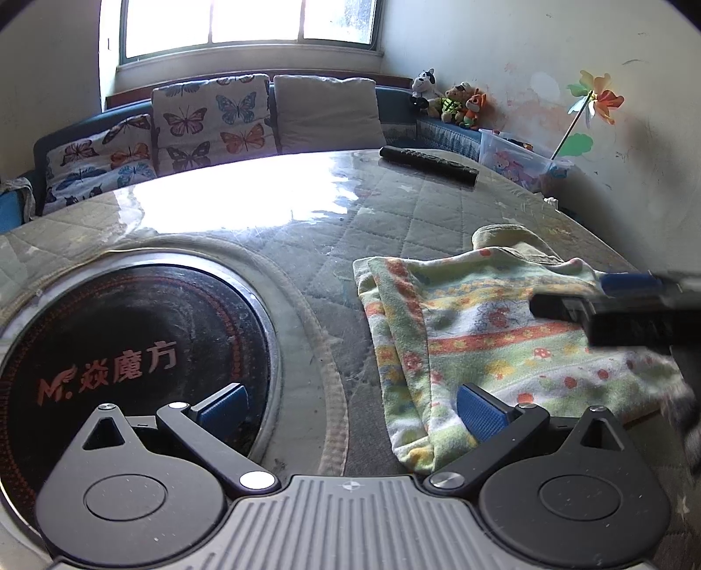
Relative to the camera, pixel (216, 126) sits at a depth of 1.27 metres.
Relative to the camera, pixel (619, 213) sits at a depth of 1.06 metres.
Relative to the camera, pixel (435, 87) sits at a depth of 1.76 metres.
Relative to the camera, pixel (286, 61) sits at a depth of 1.85 metres.
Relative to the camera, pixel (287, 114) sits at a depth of 1.43 metres.
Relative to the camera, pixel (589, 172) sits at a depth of 1.13 metres.
